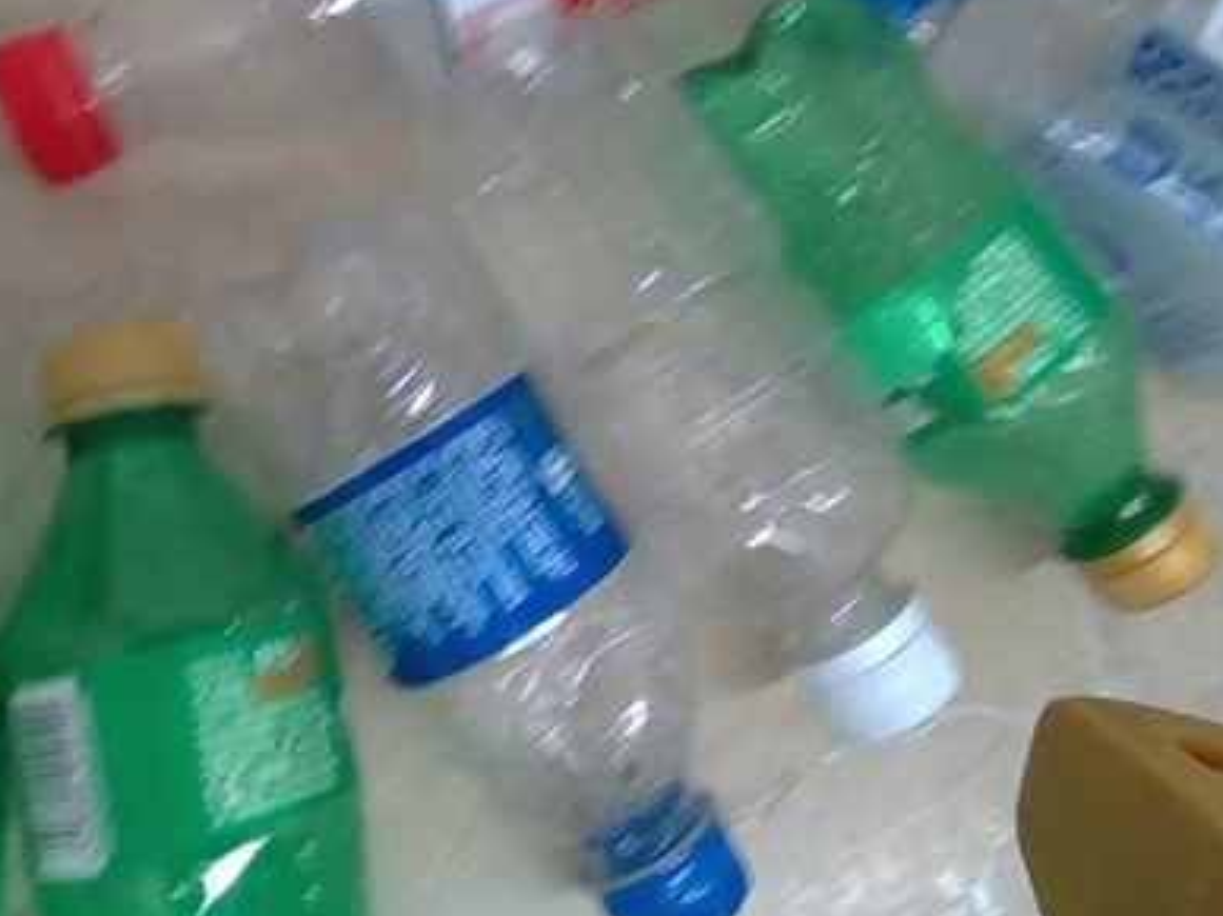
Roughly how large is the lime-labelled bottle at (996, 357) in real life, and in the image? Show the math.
Real size ≈ 15.7 cm
Edge pixels: (752, 38), (1178, 595)
Size in the image = √((1178 − 752)² + (595 − 38)²) = 701 px
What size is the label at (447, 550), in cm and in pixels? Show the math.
Real size ≈ 5.0 cm
Edge pixels: (357, 606), (584, 468)
Size in the image = √((584 − 357)² + (606 − 468)²) = 266 px
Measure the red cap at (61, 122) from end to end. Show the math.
Real size ≈ 3.1 cm
Edge pixels: (19, 37), (88, 175)
Size in the image = √((88 − 19)² + (175 − 37)²) = 154 px
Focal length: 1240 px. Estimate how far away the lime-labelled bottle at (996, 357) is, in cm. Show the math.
Depth = focal length × real size / size in the image = 1240 × 15.7 / 701 = 27.8 cm
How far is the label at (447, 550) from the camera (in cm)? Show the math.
Depth = focal length × real size / size in the image = 1240 × 5.0 / 266 = 23.3 cm
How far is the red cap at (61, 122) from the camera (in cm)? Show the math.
Depth = focal length × real size / size in the image = 1240 × 3.1 / 154 = 25.0 cm
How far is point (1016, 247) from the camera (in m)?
0.261
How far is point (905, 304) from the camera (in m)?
0.264
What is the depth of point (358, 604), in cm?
23.5
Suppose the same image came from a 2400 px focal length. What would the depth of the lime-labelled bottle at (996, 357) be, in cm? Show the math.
Depth = focal length × real size / size in the image = 2400 × 15.7 / 701 = 53.8 cm
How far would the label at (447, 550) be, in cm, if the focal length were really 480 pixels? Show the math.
Depth = focal length × real size / size in the image = 480 × 5.0 / 266 = 9.0 cm
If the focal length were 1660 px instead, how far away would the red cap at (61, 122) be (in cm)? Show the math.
Depth = focal length × real size / size in the image = 1660 × 3.1 / 154 = 33.4 cm
